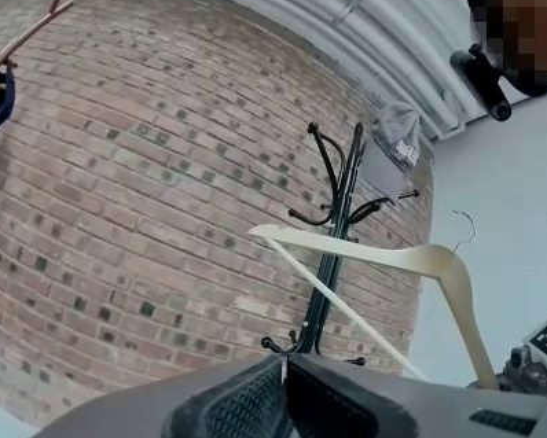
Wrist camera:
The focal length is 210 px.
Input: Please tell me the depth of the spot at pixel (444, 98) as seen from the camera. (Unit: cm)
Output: 107.9 cm.
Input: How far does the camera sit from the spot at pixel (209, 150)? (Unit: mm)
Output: 723 mm.
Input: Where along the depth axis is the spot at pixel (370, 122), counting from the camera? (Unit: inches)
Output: 44.6 in.
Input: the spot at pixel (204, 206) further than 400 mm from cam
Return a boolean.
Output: True
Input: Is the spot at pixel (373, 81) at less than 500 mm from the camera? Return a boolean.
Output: False
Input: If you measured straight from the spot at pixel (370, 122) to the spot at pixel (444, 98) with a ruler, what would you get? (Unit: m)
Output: 0.622 m.
